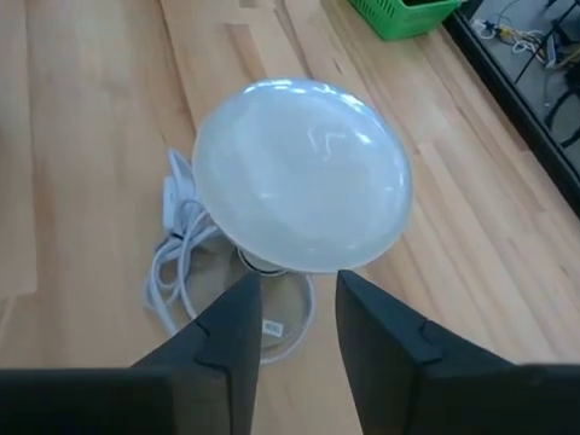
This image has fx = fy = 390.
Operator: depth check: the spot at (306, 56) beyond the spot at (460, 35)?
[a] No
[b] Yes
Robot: [a] No
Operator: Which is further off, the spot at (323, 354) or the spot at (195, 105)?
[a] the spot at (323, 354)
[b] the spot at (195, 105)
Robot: [b] the spot at (195, 105)
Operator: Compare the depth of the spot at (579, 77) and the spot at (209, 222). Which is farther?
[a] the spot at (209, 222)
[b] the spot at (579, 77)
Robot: [b] the spot at (579, 77)
